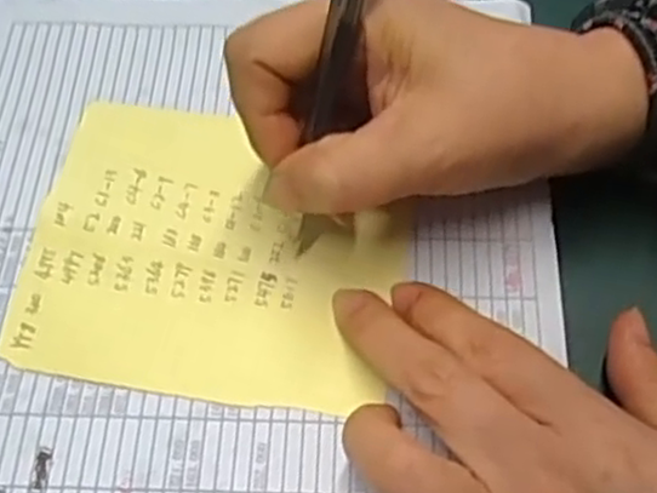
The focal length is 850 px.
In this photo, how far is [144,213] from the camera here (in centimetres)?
28.0

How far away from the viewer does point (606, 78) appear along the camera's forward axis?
0.235m

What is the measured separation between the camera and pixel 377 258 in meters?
0.271

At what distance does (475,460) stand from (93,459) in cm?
10.9

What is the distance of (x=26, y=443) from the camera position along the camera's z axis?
250 millimetres

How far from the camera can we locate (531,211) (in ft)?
0.907

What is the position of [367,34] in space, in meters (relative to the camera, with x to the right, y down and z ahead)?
(0.011, -0.057, 0.227)

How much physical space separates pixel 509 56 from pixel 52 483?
17.3 cm

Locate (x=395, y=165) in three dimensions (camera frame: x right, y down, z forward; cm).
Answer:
(1.8, -2.1, 22.2)

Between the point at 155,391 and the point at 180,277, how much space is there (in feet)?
0.119

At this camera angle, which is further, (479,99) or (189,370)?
(189,370)

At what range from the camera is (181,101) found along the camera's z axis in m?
0.306

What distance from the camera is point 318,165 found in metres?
0.226

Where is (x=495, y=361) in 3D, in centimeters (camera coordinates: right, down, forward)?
(4.5, 3.1, 22.8)

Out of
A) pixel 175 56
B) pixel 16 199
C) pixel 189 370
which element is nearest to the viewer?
pixel 189 370

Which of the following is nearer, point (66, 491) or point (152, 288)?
point (66, 491)

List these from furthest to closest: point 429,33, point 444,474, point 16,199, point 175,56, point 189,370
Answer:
point 175,56, point 16,199, point 189,370, point 429,33, point 444,474

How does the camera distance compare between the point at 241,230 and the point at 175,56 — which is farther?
the point at 175,56

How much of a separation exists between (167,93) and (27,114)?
0.162 ft

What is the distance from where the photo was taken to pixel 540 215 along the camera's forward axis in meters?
0.276

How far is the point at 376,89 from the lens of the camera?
23.4 cm

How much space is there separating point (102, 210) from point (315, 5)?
0.338 ft
